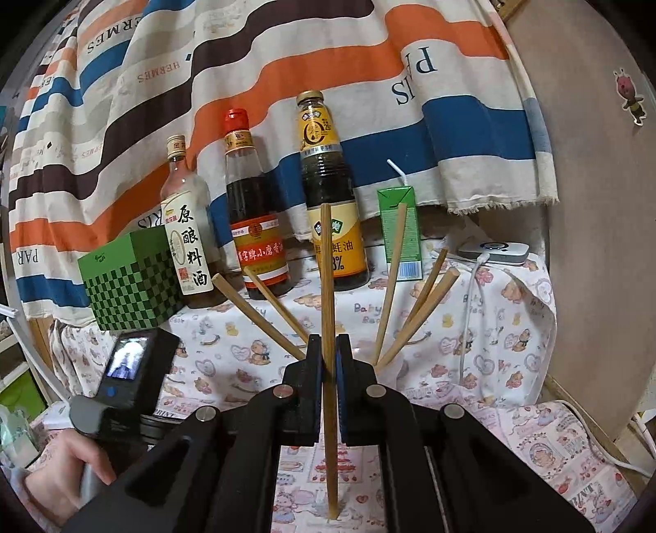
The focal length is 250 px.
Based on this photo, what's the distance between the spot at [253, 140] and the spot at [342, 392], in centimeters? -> That's roughly 36.0 centimeters.
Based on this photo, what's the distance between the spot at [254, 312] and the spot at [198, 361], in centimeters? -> That's roughly 21.6 centimeters.
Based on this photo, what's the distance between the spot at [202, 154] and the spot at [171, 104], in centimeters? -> That's roughly 16.0 centimeters.
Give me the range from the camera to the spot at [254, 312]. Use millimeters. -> That's 178 millimeters.
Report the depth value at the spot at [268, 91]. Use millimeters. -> It's 259 millimeters away.
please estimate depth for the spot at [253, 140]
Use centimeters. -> Roughly 32.2 centimeters from the viewpoint.
